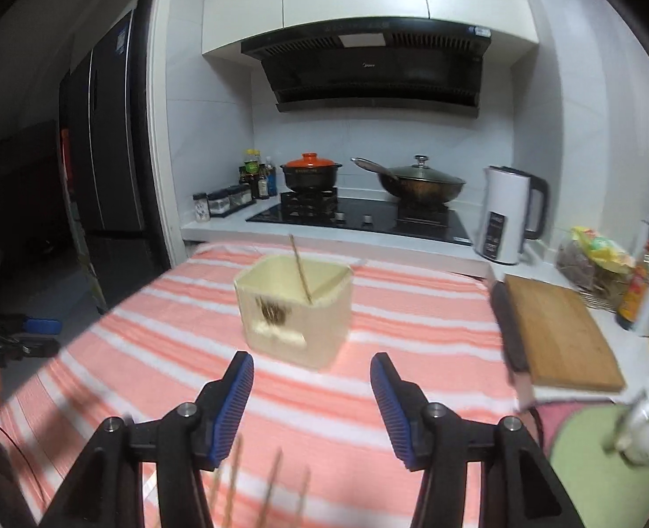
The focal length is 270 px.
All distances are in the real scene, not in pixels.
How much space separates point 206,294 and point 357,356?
0.384 metres

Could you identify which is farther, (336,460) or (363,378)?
(363,378)

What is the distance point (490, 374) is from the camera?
0.350m

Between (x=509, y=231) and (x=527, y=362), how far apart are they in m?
0.389

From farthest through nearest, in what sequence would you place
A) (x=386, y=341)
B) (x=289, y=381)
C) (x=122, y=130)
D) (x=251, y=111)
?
(x=251, y=111), (x=122, y=130), (x=386, y=341), (x=289, y=381)

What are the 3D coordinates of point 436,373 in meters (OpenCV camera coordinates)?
(0.176, 0.166, 0.370)

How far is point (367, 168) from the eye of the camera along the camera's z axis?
692 millimetres

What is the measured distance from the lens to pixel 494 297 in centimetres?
49.7

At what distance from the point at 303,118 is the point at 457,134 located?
0.714 metres

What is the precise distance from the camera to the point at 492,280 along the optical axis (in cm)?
56.6

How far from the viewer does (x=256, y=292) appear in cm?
37.3

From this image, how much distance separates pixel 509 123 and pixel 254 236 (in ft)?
3.845

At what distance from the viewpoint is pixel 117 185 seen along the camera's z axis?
2.936 ft

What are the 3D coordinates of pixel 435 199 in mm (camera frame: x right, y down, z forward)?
(360, -212, 813)

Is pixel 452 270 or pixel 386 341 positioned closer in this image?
pixel 386 341

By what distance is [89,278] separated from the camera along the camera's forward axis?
1514 mm

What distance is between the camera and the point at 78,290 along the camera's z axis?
6.543 ft

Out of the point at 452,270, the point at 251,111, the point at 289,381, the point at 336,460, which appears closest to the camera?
the point at 336,460

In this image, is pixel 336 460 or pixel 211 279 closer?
pixel 336 460

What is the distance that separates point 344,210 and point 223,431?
98.6 cm

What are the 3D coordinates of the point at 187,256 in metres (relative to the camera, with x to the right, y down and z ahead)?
(-0.541, -0.036, 0.975)

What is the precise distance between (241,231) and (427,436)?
84.4cm

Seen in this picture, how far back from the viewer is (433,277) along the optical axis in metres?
0.644
